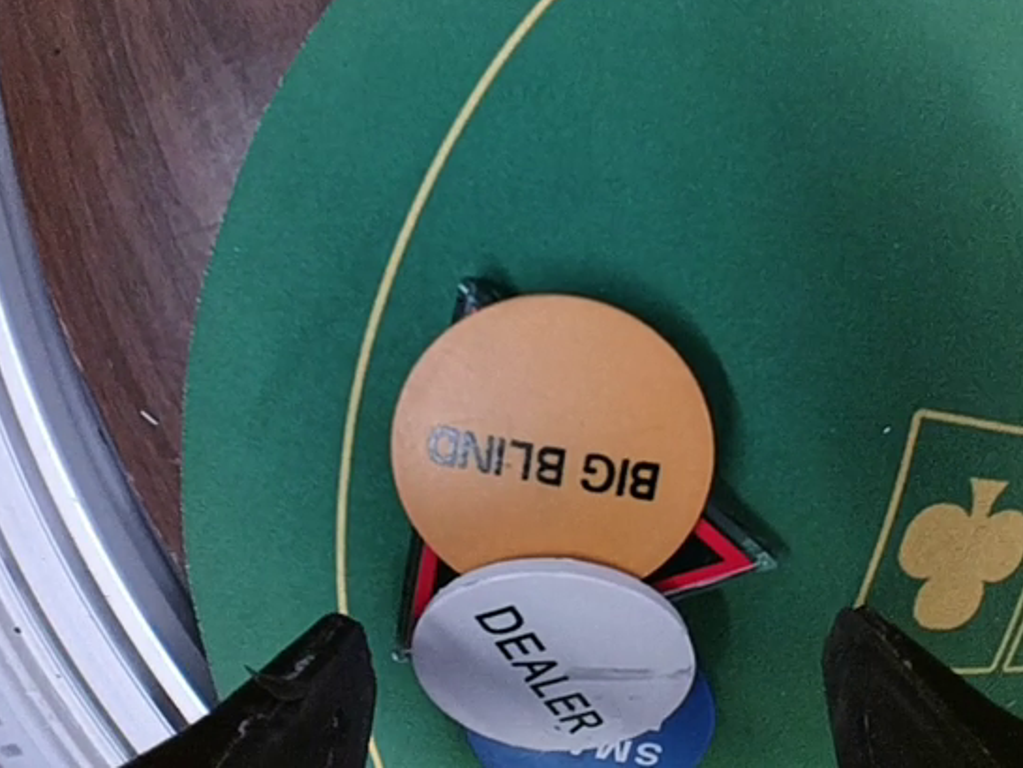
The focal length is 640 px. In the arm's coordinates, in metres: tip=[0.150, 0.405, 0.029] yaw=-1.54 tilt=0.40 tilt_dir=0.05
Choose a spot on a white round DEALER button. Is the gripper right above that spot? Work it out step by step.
White round DEALER button: pixel (545, 654)
Spot straight below the gripper: (599, 654)
Gap right in the image: about -0.009 m
Gap up in the image: about 0.001 m
Image right, in the arm's axes = (cos(yaw), sin(yaw)) = (cos(-1.54), sin(-1.54)) = (0.031, -1.000)
Image up, in the arm's axes = (-sin(yaw), cos(yaw)) = (1.000, 0.031)
Move = gap right * image right + gap up * image up = -0.009 * (0.031, -1.000) + 0.001 * (1.000, 0.031) = (0.001, 0.009) m
Target = tip + move = (0.150, 0.405) + (0.001, 0.009) = (0.151, 0.414) m
Length of the move = sqrt(0.001^2 + 0.009^2) = 0.009 m
Lined up (within 0.02 m)? 0.009 < 0.02, so yes
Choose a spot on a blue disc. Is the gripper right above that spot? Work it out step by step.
Blue disc: pixel (682, 740)
Spot straight below the gripper: (599, 654)
Gap right in the image: about 0.015 m
Gap up in the image: about -0.027 m
Image right, in the arm's axes = (cos(yaw), sin(yaw)) = (cos(-1.54), sin(-1.54)) = (0.031, -1.000)
Image up, in the arm's axes = (-sin(yaw), cos(yaw)) = (1.000, 0.031)
Move = gap right * image right + gap up * image up = 0.015 * (0.031, -1.000) + (-0.027) * (1.000, 0.031) = (-0.027, -0.016) m
Target = tip + move = (0.150, 0.405) + (-0.027, -0.016) = (0.123, 0.389) m
Length of the move = sqrt((-0.027)^2 + (-0.016)^2) = 0.031 m
Lined up (within 0.02 m)? 0.031 >= 0.02, so no
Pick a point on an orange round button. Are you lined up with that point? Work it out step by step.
Orange round button: pixel (552, 429)
Spot straight below the gripper: (599, 654)
Gap right in the image: about -0.006 m
Gap up in the image: about 0.038 m
Image right, in the arm's axes = (cos(yaw), sin(yaw)) = (cos(-1.54), sin(-1.54)) = (0.031, -1.000)
Image up, in the arm's axes = (-sin(yaw), cos(yaw)) = (1.000, 0.031)
Move = gap right * image right + gap up * image up = -0.006 * (0.031, -1.000) + 0.038 * (1.000, 0.031) = (0.038, 0.007) m
Target = tip + move = (0.150, 0.405) + (0.038, 0.007) = (0.188, 0.412) m
Length of the move = sqrt(0.038^2 + 0.007^2) = 0.039 m
Lined up (within 0.02 m)? 0.039 >= 0.02, so no
